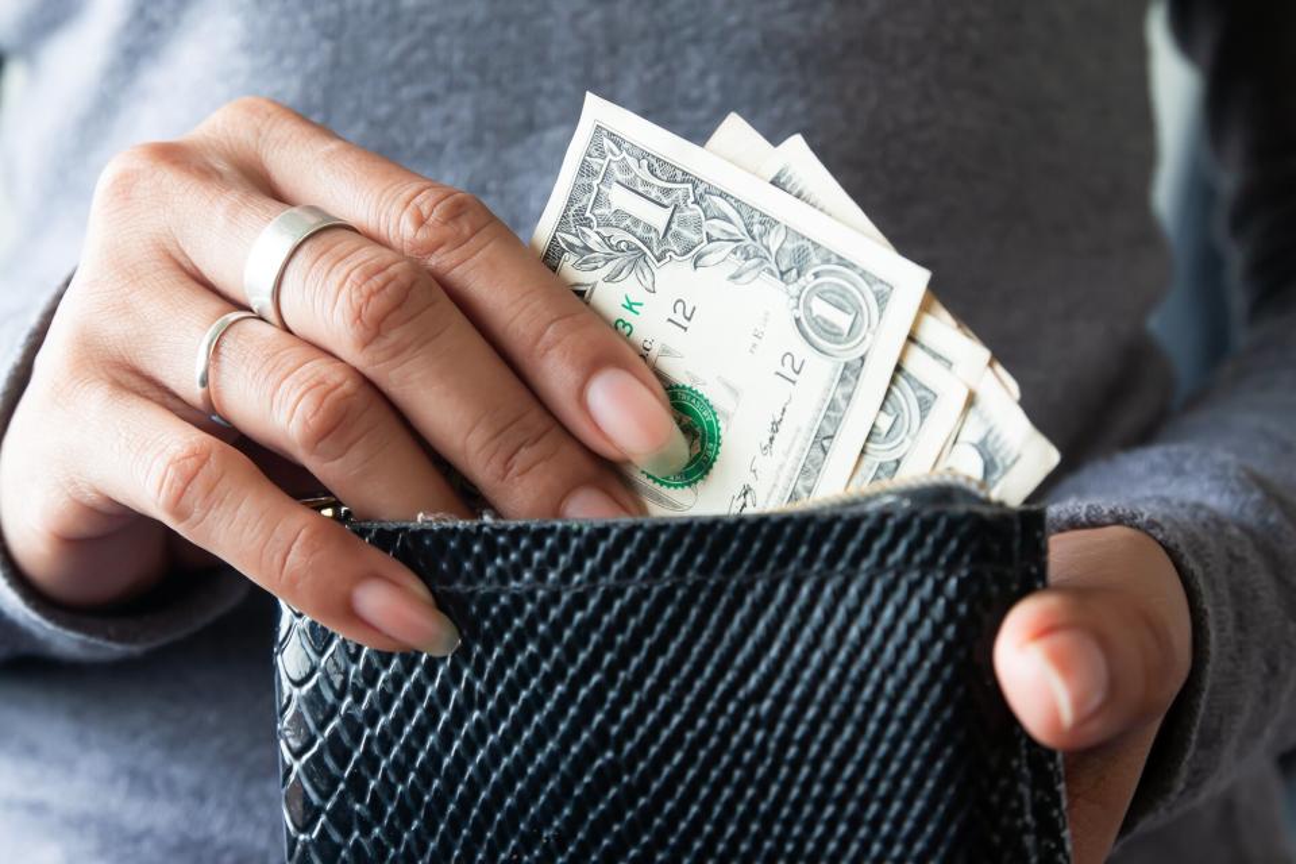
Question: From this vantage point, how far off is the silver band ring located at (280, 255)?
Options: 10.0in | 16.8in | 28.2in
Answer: 10.0in

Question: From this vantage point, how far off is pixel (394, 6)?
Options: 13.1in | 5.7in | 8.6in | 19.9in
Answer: 13.1in

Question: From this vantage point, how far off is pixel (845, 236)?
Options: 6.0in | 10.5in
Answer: 10.5in

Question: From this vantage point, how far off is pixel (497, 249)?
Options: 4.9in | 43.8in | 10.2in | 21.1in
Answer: 10.2in

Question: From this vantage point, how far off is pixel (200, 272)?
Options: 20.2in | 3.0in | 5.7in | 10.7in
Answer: 10.7in

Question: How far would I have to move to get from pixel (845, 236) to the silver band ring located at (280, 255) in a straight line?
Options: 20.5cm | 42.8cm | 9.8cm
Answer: 9.8cm

